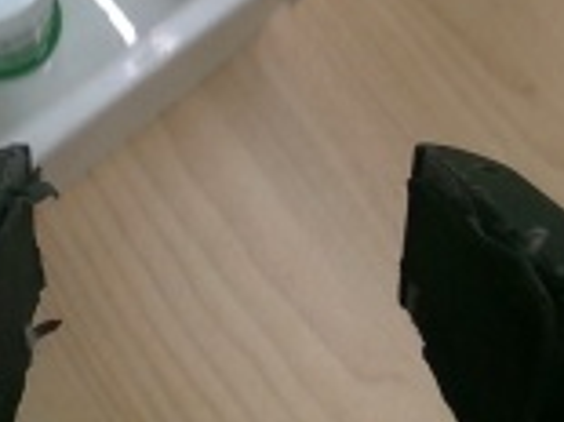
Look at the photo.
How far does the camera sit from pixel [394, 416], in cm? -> 25.7 cm
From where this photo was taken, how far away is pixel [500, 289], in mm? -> 82 mm
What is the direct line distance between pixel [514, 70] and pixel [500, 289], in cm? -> 21.2 cm
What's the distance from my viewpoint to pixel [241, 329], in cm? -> 24.8 cm
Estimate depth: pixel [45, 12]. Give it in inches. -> 7.9 in
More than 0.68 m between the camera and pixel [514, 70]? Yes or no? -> No
